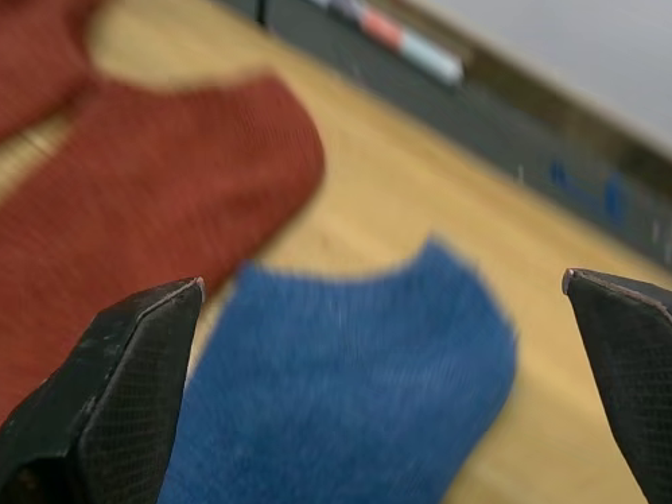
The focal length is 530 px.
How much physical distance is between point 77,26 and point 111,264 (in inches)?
5.22

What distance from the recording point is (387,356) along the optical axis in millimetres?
180

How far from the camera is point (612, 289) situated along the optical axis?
8.9 centimetres

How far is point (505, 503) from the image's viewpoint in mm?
162

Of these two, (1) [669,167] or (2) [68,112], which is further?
(1) [669,167]

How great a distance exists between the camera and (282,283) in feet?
0.628

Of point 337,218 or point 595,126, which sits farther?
point 595,126

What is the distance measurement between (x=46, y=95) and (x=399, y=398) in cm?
18.9

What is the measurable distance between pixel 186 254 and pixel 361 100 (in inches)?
4.27

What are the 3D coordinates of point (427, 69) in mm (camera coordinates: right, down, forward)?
(184, -366, 1038)

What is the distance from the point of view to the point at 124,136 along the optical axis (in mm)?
212

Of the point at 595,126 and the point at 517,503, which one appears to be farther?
the point at 595,126

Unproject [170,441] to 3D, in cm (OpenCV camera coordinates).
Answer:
(-2.6, 3.0, 8.4)

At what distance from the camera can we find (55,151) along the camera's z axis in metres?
0.206

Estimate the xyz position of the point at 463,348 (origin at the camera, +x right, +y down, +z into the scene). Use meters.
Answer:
(0.045, 0.034, 0.184)

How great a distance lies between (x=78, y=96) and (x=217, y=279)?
10.8 cm

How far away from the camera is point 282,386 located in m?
0.171

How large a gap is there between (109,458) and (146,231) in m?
0.138

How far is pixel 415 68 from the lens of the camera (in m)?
1.067

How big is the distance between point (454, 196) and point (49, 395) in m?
0.178

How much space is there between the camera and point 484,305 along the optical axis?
0.634 feet
